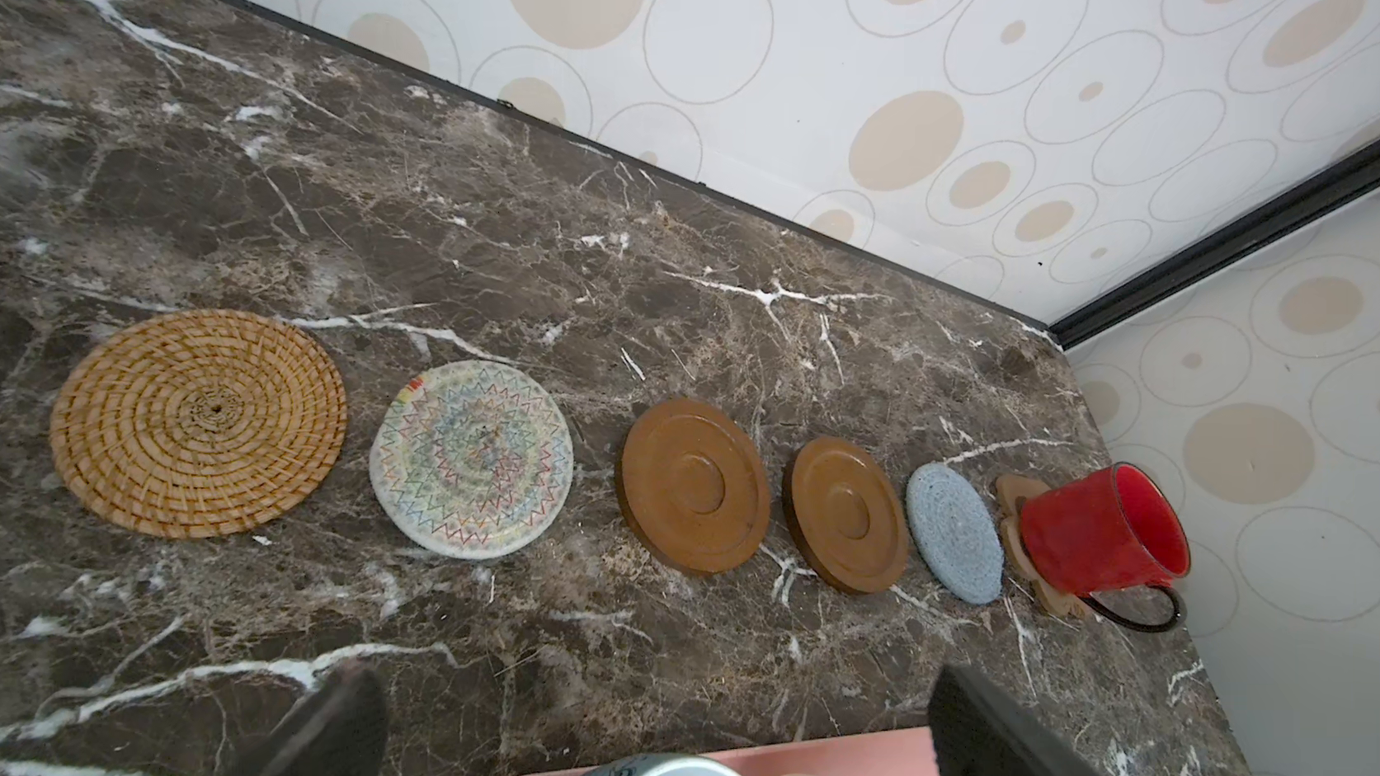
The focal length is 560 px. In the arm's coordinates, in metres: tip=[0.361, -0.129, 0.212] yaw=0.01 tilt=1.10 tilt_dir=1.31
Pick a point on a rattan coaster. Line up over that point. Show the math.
Rattan coaster: pixel (201, 412)
Spot straight below the gripper: (444, 746)
Gap right in the picture: about -0.131 m
Gap up in the picture: about 0.121 m
Picture right, in the arm's axes = (cos(yaw), sin(yaw)) = (cos(0.01), sin(0.01)) = (1.000, 0.010)
Picture up, in the arm's axes = (-sin(yaw), cos(yaw)) = (-0.010, 1.000)
Move = gap right * picture right + gap up * picture up = -0.131 * (1.000, 0.010) + 0.121 * (-0.010, 1.000) = (-0.132, 0.120) m
Target = tip + move = (0.361, -0.129) + (-0.132, 0.120) = (0.229, -0.009) m
Length of the move = sqrt((-0.132)^2 + 0.120^2) = 0.178 m
Lined up before moving (within 0.02 m)? 0.178 >= 0.02, so no
